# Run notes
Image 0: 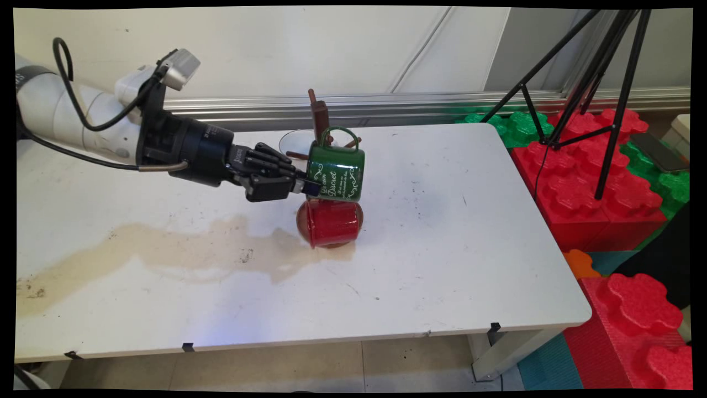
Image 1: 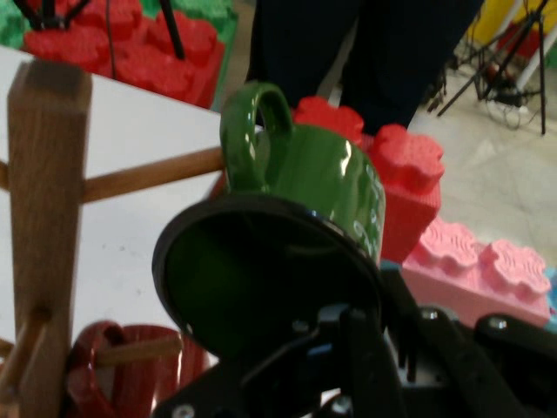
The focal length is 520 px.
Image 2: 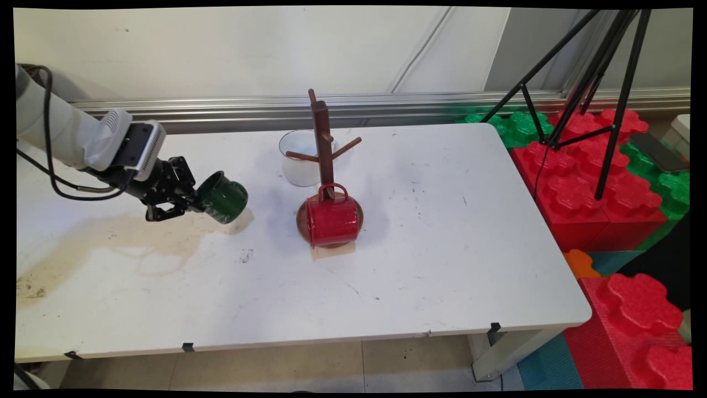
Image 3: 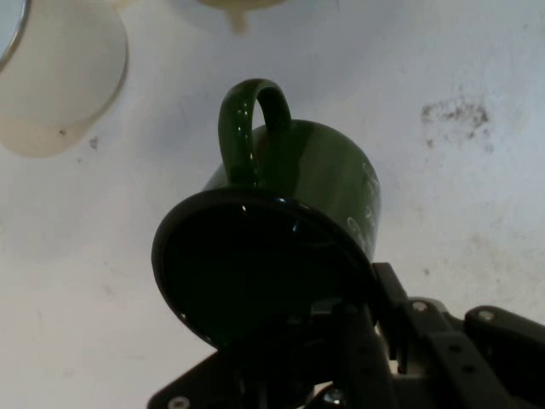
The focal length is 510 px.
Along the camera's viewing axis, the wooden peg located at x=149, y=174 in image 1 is 0.196 metres out.
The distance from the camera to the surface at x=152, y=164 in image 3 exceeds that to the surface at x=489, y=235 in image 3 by 0.065 metres.
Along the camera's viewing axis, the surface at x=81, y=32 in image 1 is 0.878 metres out.
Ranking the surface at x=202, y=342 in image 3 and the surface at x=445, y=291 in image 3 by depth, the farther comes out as the surface at x=202, y=342 in image 3.
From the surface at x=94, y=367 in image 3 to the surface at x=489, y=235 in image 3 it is 0.262 metres.
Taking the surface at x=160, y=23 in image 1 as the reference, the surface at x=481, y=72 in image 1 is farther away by 1.340 metres.
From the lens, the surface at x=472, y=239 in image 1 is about 1.027 metres away.
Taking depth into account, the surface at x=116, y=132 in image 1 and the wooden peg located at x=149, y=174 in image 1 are 0.484 metres apart.
